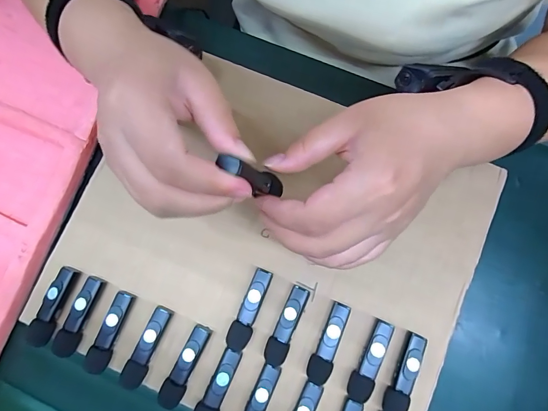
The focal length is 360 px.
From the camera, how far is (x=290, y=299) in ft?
1.009

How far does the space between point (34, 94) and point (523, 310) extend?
51.7 centimetres

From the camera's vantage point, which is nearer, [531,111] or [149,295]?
[531,111]

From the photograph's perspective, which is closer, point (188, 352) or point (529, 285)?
point (188, 352)

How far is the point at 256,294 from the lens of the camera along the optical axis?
0.304m

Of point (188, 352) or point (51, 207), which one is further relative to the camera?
point (51, 207)

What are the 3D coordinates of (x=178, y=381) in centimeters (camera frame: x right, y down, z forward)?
(-7.7, 14.1, 30.3)

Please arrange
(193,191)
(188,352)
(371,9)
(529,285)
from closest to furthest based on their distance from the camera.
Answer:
(193,191)
(371,9)
(188,352)
(529,285)

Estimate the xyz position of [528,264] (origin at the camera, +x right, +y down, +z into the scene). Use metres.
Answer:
(0.240, 0.055, 0.337)

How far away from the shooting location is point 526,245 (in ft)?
1.119

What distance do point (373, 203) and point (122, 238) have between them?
0.242 m

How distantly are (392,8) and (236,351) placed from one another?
0.289 metres

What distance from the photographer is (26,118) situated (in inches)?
14.17

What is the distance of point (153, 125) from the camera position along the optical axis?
0.551ft

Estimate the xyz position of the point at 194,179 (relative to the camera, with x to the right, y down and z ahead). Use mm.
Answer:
(-39, -13, 177)

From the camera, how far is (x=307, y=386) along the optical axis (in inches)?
11.83

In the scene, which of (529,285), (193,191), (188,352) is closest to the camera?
(193,191)

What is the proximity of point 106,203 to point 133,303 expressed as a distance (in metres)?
0.095

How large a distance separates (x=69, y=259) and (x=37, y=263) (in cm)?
3.9

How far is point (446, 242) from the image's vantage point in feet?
1.042

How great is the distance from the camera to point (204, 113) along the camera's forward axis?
0.194 metres

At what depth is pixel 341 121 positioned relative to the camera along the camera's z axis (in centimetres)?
21.1

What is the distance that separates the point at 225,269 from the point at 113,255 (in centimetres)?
10.3
